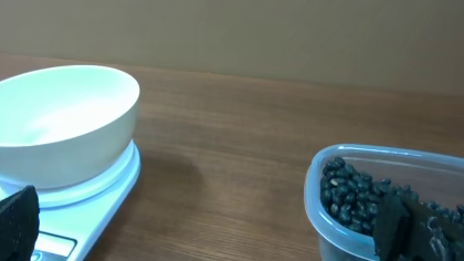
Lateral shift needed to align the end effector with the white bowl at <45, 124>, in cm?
19.1 cm to the left, more or less.
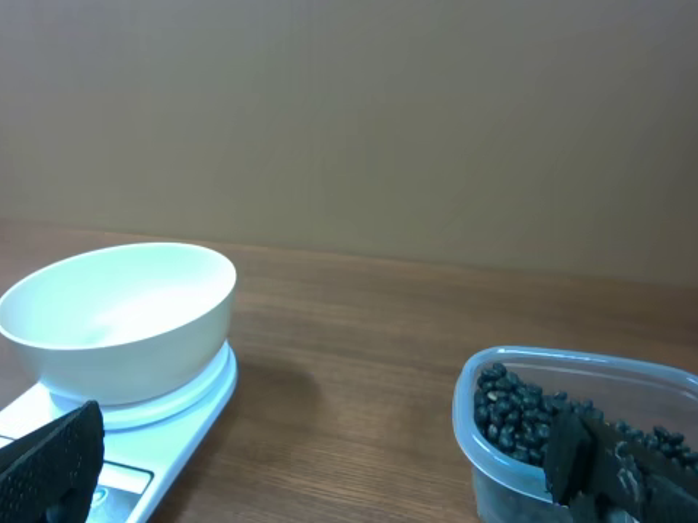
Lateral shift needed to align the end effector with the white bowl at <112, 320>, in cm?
19.1 cm to the left, more or less.
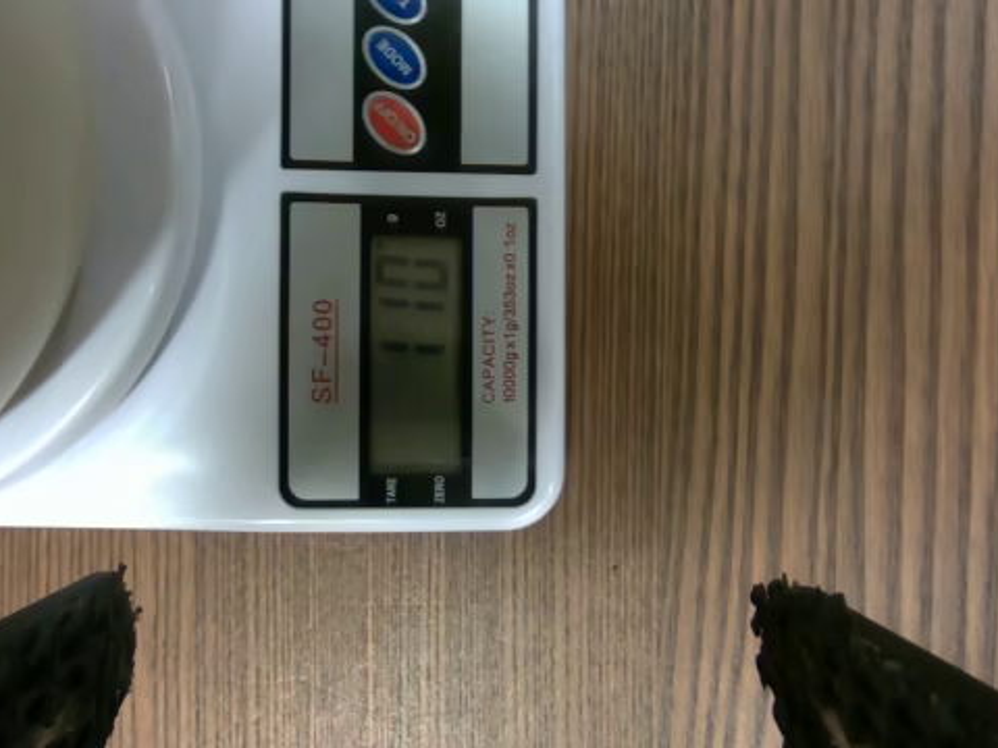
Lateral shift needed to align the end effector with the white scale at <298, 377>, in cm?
3.5 cm to the left, more or less.
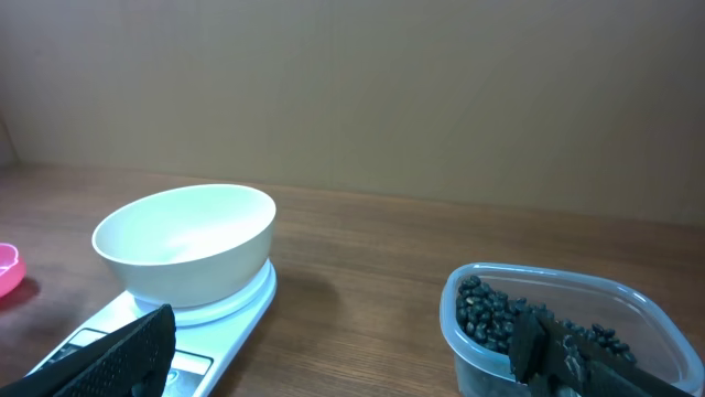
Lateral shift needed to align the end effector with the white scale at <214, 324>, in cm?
12.4 cm to the left, more or less.
